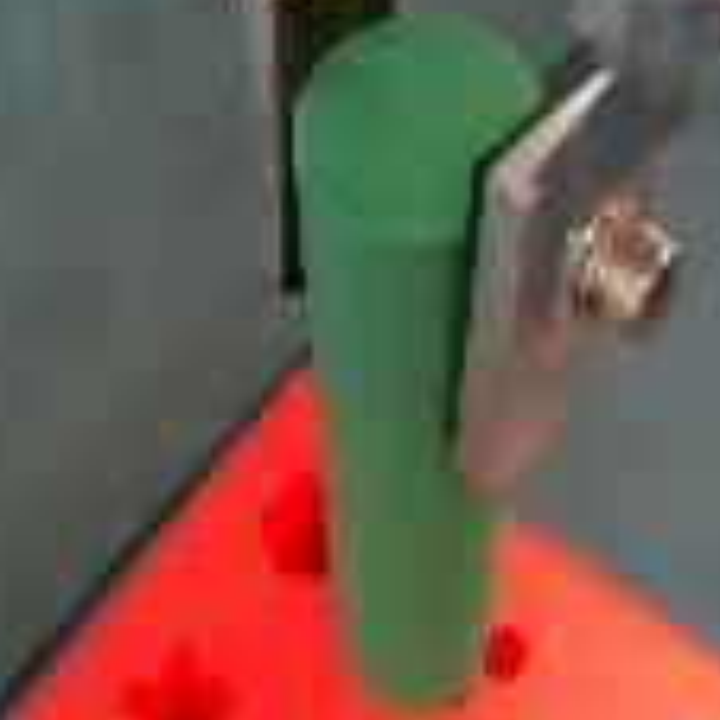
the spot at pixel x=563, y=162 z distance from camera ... 109 millimeters
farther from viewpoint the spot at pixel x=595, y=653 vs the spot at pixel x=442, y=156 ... the spot at pixel x=595, y=653
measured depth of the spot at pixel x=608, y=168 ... 111 millimeters
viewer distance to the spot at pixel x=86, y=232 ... 410 millimeters
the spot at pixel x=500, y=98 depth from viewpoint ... 134 millimeters
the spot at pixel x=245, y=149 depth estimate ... 459 millimeters
